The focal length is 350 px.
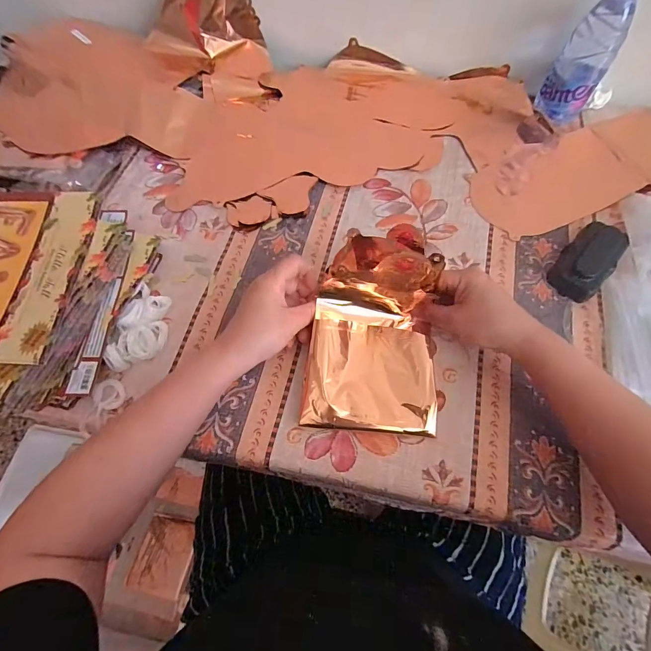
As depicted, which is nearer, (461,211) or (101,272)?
(101,272)

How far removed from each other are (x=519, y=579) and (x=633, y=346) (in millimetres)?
321

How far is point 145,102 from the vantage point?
19.26 inches

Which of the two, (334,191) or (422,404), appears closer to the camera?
(422,404)

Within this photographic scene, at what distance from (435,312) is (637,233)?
0.27 meters

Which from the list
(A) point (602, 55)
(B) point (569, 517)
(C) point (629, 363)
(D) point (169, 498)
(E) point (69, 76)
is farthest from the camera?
(D) point (169, 498)

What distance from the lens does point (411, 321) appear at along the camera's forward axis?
381mm

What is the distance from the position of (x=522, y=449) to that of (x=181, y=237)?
444 mm

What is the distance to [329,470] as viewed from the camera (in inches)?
12.72

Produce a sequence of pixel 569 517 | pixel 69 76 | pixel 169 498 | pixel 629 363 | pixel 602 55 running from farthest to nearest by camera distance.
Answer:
pixel 169 498 → pixel 69 76 → pixel 602 55 → pixel 629 363 → pixel 569 517

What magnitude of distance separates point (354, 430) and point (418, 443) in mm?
62

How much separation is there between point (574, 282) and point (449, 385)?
18.5cm

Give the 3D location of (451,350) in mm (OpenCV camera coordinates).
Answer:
(134, 26, 370)

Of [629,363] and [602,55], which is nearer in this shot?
[629,363]

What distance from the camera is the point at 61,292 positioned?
0.34 meters

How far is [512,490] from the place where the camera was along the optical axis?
1.030 feet

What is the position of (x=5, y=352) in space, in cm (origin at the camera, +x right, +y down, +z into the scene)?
(-29.0, 2.5, 31.4)

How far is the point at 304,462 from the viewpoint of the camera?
0.33 metres

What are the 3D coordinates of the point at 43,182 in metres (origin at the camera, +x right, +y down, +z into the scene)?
(-0.349, -0.177, 0.429)

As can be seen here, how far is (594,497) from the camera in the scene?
12.17 inches

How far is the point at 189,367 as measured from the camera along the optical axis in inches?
12.13

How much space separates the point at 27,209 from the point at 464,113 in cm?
60.4

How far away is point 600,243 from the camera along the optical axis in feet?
1.30
